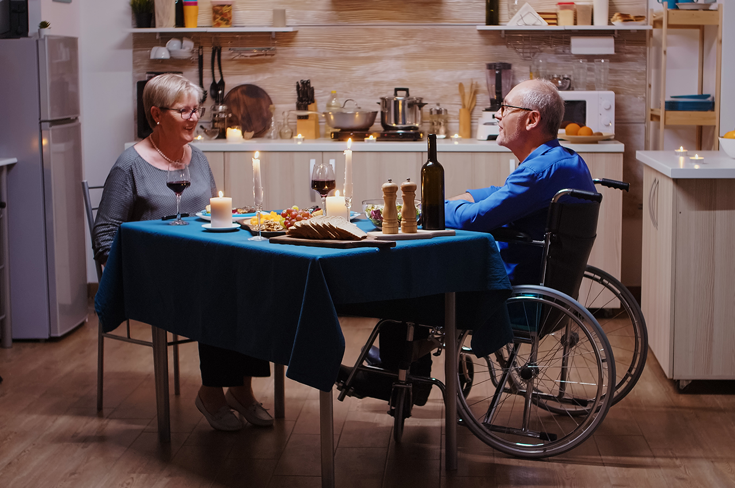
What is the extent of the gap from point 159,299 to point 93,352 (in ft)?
4.95

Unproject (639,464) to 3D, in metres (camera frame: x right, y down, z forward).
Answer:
(0.85, 0.69, 2.44)

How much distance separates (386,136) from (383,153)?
0.61ft

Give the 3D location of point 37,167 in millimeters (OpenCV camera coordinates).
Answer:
(-1586, -369, 3770)

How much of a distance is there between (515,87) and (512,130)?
0.55 ft

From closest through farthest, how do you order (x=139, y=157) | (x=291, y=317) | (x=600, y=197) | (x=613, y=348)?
(x=291, y=317)
(x=600, y=197)
(x=139, y=157)
(x=613, y=348)

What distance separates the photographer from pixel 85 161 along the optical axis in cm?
475

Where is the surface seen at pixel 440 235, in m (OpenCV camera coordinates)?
(0.20, -0.02, 2.13)

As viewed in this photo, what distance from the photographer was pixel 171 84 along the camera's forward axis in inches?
114

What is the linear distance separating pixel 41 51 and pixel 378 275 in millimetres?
2500

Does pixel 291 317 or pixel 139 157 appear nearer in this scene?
pixel 291 317

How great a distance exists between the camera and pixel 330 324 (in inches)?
73.7

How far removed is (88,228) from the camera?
15.7 feet

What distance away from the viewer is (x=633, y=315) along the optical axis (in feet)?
8.84

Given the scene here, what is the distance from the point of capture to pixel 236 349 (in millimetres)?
2131

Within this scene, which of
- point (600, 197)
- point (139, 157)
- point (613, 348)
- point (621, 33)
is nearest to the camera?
point (600, 197)

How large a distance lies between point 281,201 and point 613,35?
2167mm

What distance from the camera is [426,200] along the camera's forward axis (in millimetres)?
2189

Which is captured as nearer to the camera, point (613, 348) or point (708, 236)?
point (708, 236)

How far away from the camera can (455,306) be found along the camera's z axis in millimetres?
2279

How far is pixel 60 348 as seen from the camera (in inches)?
148

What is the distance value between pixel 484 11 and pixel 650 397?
2.57 metres

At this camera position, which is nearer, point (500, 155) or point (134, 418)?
point (134, 418)
